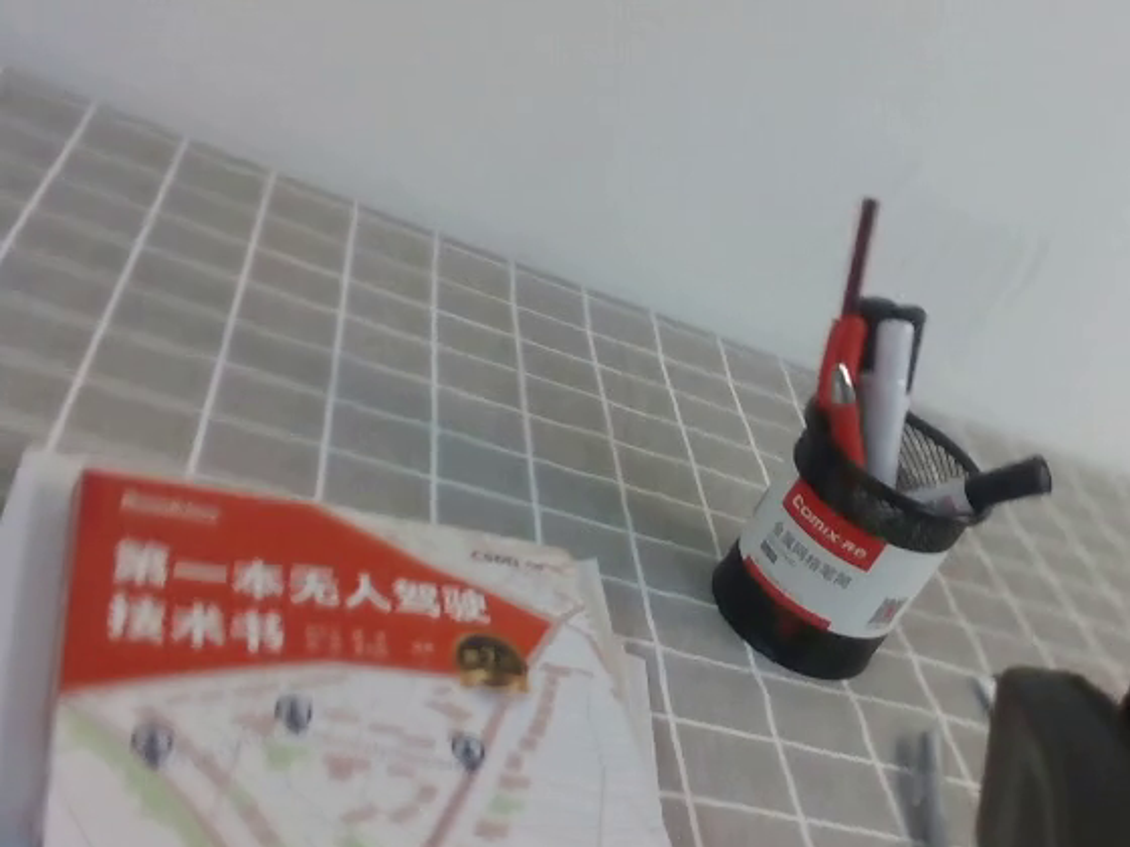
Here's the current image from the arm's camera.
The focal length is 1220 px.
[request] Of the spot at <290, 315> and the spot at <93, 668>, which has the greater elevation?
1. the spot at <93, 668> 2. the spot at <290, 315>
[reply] 1
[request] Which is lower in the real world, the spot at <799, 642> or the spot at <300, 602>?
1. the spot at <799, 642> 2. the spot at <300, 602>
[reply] 1
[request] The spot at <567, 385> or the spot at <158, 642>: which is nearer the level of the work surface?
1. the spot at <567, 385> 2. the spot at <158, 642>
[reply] 1
